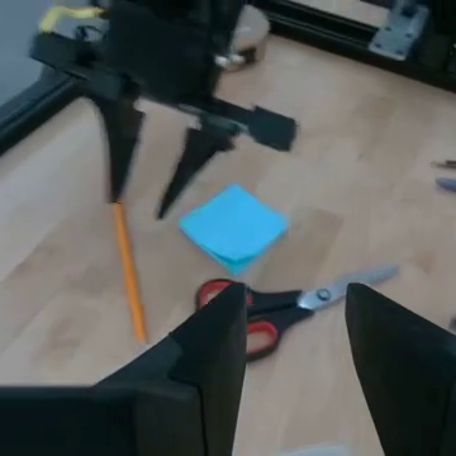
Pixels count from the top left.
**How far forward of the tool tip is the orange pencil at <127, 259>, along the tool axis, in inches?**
around 9in

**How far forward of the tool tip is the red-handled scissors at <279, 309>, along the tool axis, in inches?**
around 8in

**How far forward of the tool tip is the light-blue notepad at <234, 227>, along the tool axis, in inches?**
around 10in

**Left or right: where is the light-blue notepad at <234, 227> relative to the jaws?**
left

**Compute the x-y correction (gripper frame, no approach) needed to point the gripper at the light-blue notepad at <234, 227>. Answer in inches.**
1in left, 3in down

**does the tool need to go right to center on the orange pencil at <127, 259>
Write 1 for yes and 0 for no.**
0

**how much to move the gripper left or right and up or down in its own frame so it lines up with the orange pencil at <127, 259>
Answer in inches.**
5in left, 4in down

